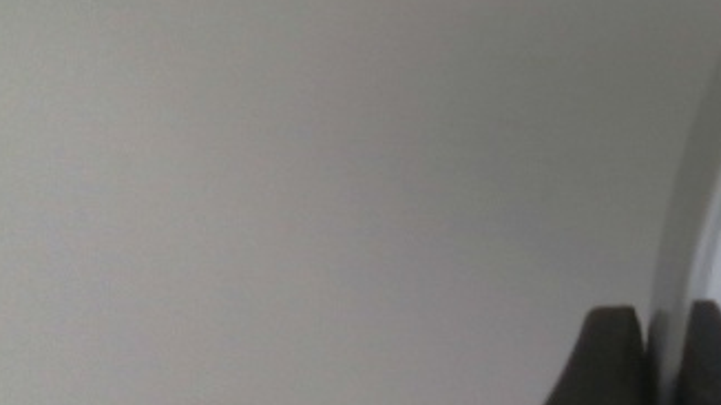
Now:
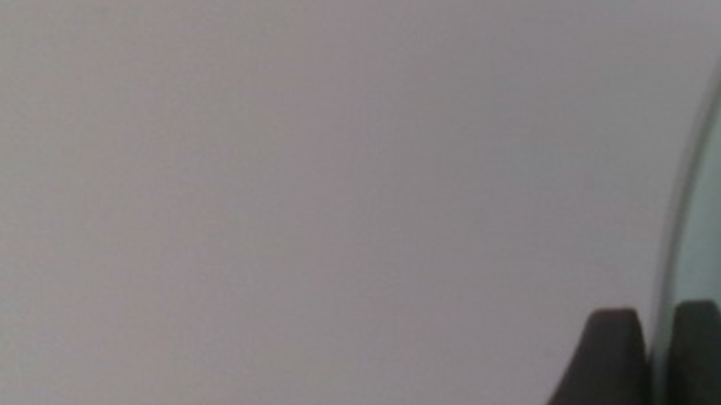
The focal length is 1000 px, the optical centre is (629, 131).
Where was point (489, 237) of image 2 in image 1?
[493, 229]
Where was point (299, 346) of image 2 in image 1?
[214, 374]
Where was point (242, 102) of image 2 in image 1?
[98, 17]
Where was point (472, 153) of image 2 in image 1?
[469, 103]
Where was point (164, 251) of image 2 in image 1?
[4, 240]
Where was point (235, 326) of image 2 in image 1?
[119, 346]
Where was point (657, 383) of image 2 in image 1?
on the gripper
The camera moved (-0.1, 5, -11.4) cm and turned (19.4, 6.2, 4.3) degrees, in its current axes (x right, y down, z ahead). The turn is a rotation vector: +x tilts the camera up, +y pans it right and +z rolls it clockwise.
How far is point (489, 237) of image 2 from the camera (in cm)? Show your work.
In image 1: (493, 229)
Lens distortion: small
Corrected for the turn = (493, 229) rotated by (-19.4, -6.2, -4.3) degrees = (383, 620)
Parallax in y = 620 - 237 = 383 px
Pixels from centre = 620 - 131 = 489 px
Depth = (focal length × move down - pixels from centre × move ahead) / parallax = (1000 × 5 - 489 × (-11.4)) / 383 = (5000 - (-5574.6)) / 383 = 10574.6 / 383 = 27.6 cm
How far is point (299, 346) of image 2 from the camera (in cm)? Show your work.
In image 1: (214, 374)
Lens distortion: small
Corrected for the turn = (214, 374) rotated by (-19.4, -6.2, -4.3) degrees = (33, 856)
Parallax in y = 856 - 346 = 510 px
Pixels from centre = 856 - 131 = 725 px
Depth = (focal length × move down - pixels from centre × move ahead) / parallax = (1000 × 5 - 725 × (-11.4)) / 510 = (5000 - (-8265)) / 510 = 13265 / 510 = 26.0 cm
